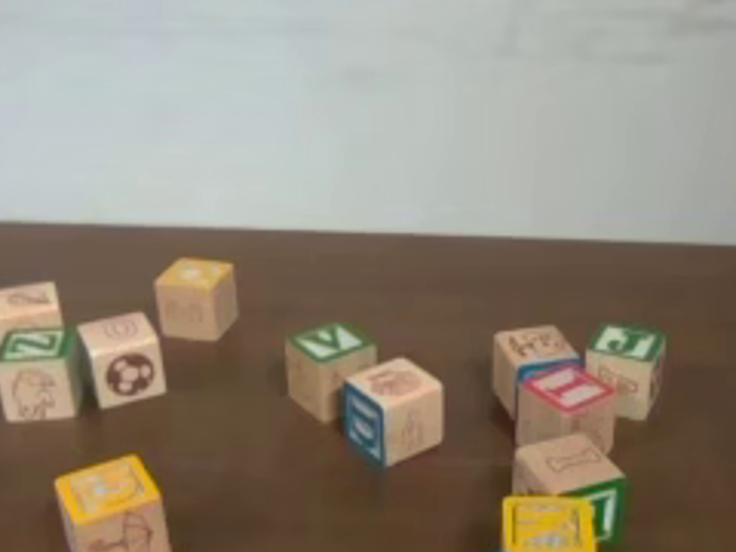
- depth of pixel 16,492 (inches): 16.0
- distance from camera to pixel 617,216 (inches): 24.1
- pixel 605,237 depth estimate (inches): 24.4
